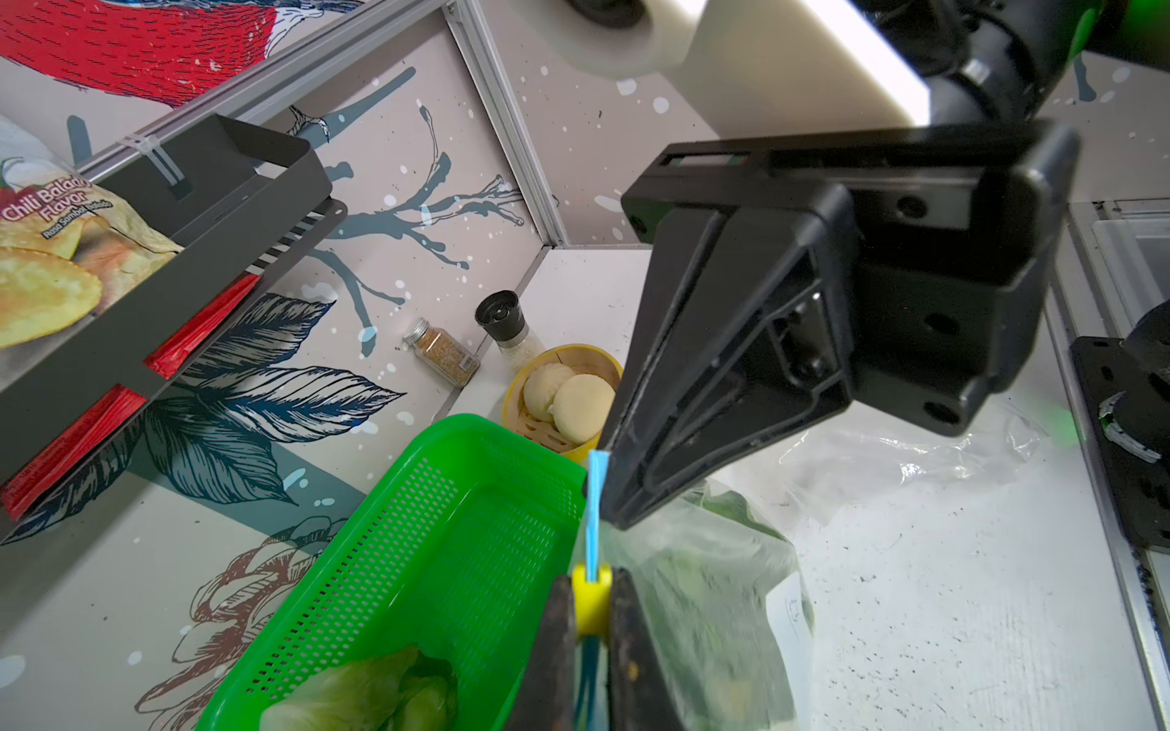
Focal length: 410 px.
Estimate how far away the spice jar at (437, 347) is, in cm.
60.1
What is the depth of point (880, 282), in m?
0.096
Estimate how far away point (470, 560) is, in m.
0.477
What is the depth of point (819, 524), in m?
0.393
